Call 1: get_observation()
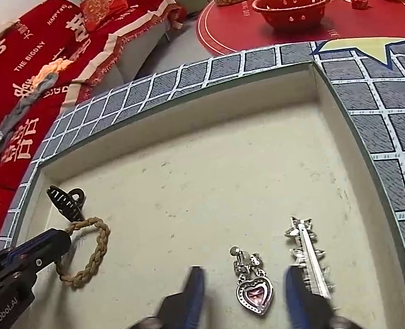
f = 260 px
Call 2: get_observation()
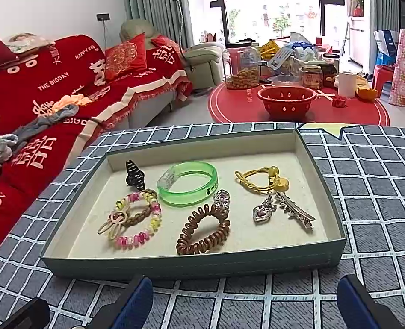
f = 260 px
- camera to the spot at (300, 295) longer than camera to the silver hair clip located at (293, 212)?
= Nope.
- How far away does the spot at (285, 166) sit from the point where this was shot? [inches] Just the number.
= 13.1
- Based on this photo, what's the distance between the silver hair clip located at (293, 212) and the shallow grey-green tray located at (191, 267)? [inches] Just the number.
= 4.7
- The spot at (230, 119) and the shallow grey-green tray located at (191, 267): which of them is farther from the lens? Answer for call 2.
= spot at (230, 119)
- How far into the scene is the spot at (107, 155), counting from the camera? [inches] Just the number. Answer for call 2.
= 15.7
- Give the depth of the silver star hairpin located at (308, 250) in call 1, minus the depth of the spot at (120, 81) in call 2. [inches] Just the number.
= -63.9
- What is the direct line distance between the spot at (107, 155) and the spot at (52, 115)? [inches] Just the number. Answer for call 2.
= 42.8
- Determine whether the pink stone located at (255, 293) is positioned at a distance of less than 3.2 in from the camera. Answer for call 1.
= Nope.
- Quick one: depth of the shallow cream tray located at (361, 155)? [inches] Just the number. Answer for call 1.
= 4.5
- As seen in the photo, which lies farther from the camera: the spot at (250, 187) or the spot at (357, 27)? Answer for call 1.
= spot at (357, 27)
